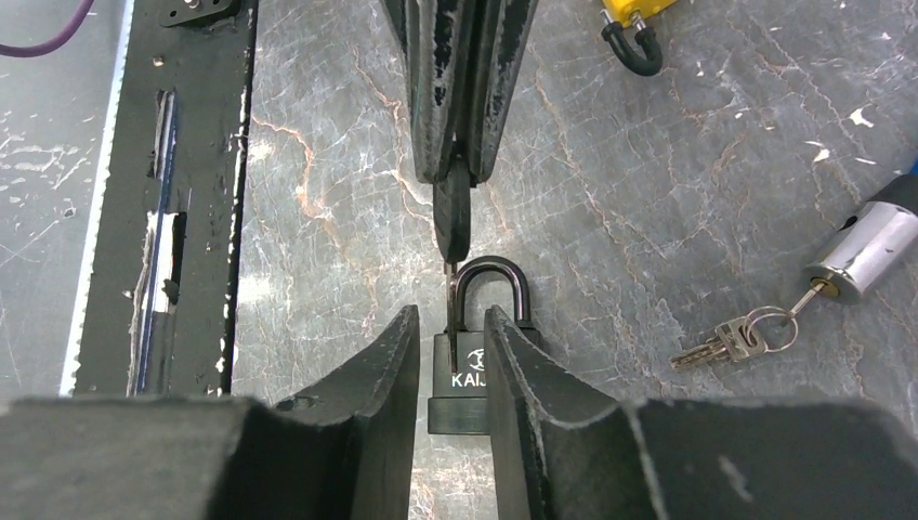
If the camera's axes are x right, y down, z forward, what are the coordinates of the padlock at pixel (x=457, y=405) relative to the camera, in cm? (0.0, 6.6, 21.3)
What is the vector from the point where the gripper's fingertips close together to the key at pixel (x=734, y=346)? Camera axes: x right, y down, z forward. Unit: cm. (12.8, 2.2, 6.3)
